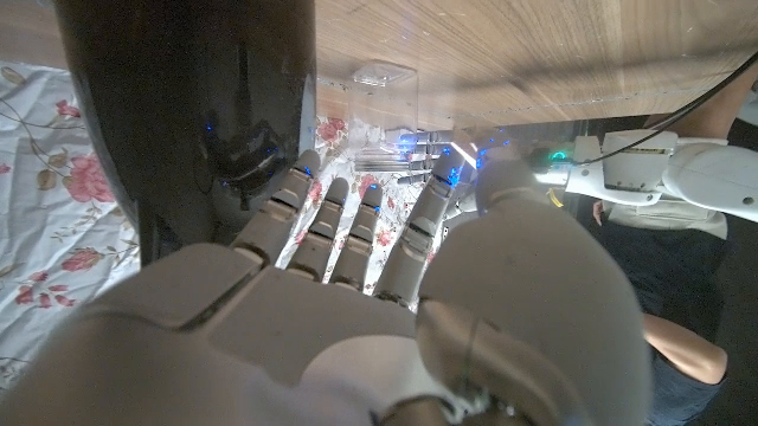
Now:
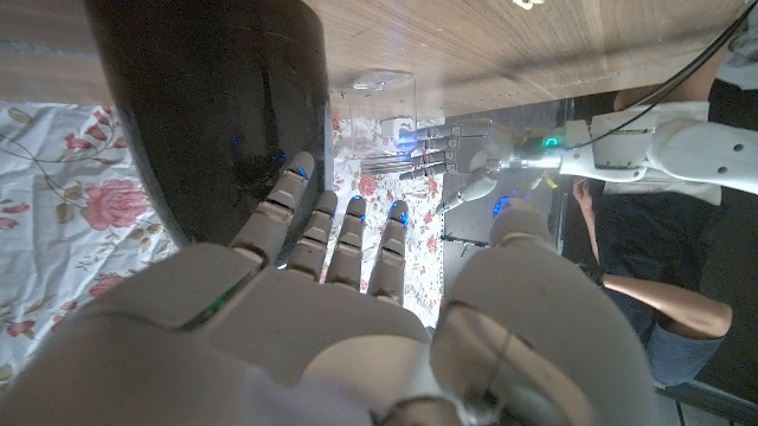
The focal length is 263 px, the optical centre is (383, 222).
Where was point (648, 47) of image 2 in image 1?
[670, 64]
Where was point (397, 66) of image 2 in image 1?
[399, 59]
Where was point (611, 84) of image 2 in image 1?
[628, 107]
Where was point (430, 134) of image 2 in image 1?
[433, 138]
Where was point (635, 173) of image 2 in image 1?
[648, 197]
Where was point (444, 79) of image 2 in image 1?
[450, 82]
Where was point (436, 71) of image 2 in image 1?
[441, 70]
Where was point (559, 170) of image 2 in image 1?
[565, 188]
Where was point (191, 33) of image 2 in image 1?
out of view
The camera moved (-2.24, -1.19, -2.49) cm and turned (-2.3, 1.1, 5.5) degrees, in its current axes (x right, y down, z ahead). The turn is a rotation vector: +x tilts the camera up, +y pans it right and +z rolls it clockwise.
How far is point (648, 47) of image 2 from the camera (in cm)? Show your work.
Match in image 1: (670, 64)
Lens distortion: small, but non-square pixels can throw off triangulation
Depth by eye ~ 34.2 cm
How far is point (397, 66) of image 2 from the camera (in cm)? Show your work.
Match in image 1: (399, 59)
Lens distortion: small, but non-square pixels can throw off triangulation
Depth by eye ~ 33.9 cm
